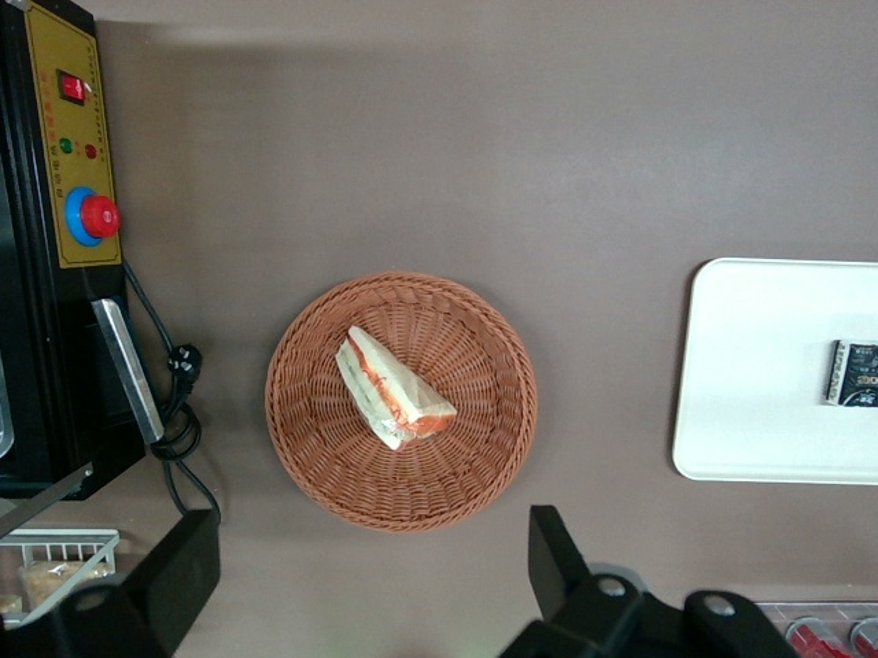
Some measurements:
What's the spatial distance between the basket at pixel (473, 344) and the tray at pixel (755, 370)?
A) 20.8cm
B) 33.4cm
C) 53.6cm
B)
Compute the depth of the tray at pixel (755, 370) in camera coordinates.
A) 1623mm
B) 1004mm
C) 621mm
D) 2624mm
C)
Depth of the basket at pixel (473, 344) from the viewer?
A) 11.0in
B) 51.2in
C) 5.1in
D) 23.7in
D)
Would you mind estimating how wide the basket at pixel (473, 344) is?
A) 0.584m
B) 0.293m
B)
